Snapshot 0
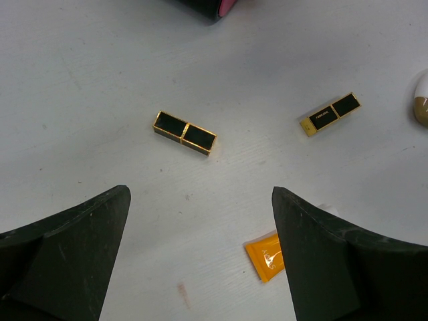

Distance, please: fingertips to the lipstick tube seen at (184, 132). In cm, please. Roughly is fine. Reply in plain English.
The lipstick tube seen at (184, 132) sits 17 cm from the gripper's fingertips.
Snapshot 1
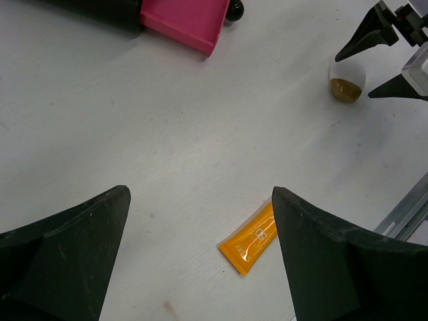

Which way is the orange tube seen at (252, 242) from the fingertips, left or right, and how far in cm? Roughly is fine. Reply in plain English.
The lateral offset of the orange tube seen at (252, 242) from the gripper fingertips is 6 cm right.
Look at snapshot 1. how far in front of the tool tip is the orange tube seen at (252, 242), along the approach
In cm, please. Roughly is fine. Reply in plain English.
The forward distance from the fingertips along the tool axis to the orange tube seen at (252, 242) is 4 cm.
